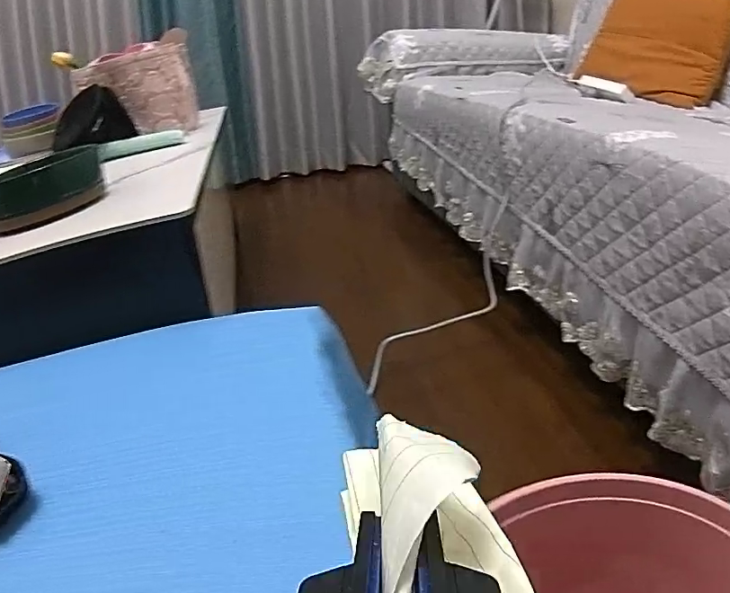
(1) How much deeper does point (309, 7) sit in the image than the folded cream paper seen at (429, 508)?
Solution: Point (309, 7) sits 1.92 m further back.
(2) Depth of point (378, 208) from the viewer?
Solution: It's 1.82 m away.
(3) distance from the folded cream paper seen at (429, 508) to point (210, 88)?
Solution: Best guess: 2.21 m.
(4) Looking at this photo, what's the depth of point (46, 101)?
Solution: Looks like 1.91 m.
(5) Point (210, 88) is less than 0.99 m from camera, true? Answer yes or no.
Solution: no
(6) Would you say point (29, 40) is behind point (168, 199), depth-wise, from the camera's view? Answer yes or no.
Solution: yes
